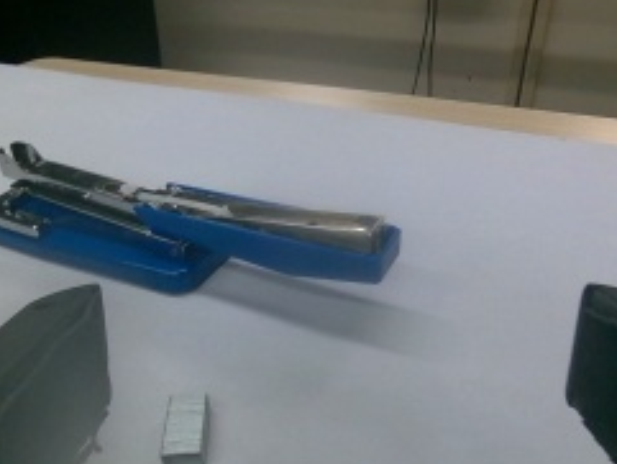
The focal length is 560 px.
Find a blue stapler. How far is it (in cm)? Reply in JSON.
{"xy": [152, 237], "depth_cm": 24.6}
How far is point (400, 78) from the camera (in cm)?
144.1
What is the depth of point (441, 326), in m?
0.21
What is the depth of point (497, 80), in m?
1.37
